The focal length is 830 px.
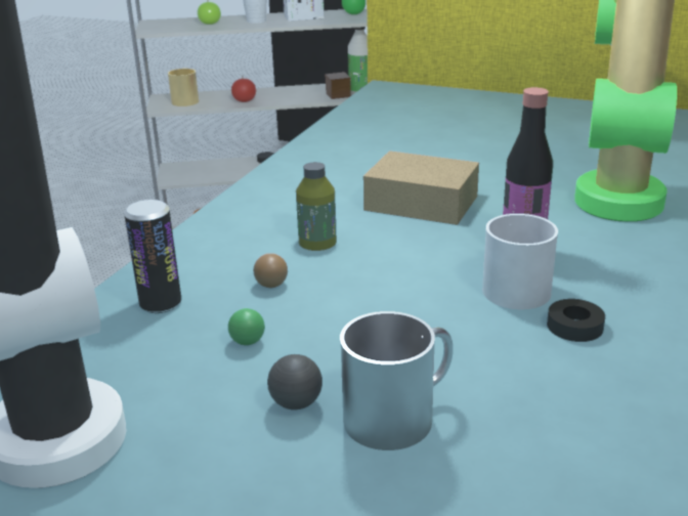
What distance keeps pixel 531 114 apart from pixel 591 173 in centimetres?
31.1

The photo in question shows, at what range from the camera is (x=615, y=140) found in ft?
3.895

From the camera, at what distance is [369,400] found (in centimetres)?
77.3

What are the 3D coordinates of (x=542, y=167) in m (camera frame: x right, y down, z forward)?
(0.251, -0.115, 1.049)

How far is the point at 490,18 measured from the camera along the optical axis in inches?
68.44

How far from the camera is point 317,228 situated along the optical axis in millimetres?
1150

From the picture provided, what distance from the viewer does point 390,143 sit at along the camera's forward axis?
153.6cm

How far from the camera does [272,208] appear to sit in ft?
4.253

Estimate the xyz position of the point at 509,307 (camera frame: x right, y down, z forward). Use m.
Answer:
(0.203, 0.061, 1.017)

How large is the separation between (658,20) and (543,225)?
0.361 metres

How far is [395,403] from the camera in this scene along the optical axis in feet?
2.527

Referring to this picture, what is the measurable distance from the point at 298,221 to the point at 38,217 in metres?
0.528

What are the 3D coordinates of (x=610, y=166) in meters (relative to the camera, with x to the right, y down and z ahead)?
(0.394, -0.135, 1.219)

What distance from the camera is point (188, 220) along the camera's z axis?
126.5cm

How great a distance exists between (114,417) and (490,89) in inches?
49.52

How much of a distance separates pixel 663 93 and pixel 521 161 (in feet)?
0.887

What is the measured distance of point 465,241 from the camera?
3.872 feet

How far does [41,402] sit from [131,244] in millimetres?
280
